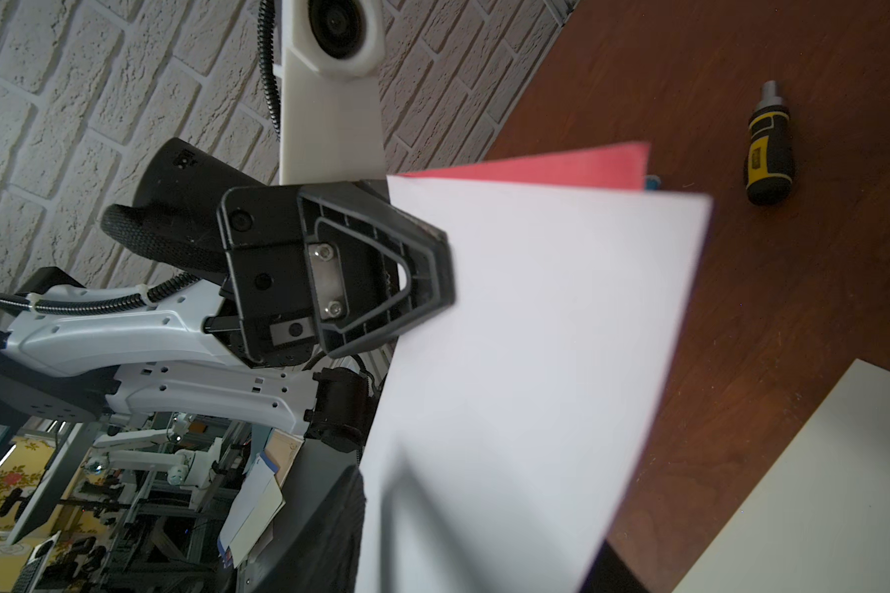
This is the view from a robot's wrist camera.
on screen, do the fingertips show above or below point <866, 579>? above
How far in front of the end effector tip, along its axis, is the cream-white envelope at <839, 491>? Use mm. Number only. 60
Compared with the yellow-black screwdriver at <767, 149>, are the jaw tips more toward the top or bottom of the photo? bottom
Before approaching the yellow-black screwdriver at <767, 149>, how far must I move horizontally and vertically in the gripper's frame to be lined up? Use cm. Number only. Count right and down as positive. 26.2, -6.1
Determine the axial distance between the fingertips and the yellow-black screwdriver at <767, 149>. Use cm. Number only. 22.2
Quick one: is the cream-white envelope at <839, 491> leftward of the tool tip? no
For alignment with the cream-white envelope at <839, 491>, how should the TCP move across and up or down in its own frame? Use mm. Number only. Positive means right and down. 229, 96
